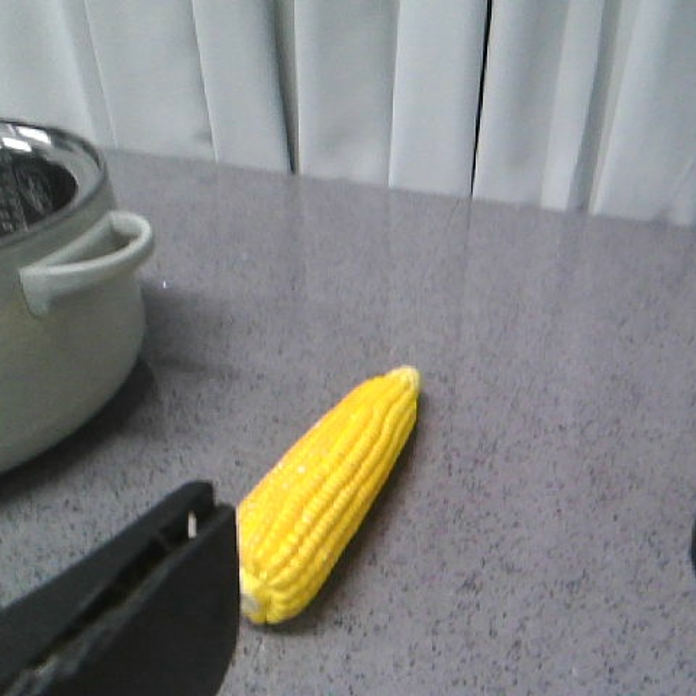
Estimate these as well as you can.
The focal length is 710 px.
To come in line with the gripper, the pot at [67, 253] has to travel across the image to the right.
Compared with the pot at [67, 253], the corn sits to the right in the photo.
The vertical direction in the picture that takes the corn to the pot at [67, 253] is up.
